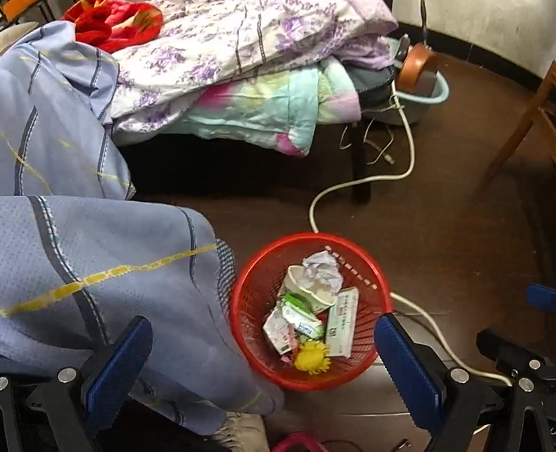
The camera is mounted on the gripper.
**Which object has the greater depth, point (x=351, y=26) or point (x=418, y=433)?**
point (x=418, y=433)

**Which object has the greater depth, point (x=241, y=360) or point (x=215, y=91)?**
point (x=215, y=91)

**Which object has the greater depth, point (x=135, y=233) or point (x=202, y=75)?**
point (x=202, y=75)

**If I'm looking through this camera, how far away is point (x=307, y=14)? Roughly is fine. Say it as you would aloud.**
twenty-eight centimetres

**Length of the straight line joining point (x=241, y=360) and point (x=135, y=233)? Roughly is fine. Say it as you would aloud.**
sixteen centimetres

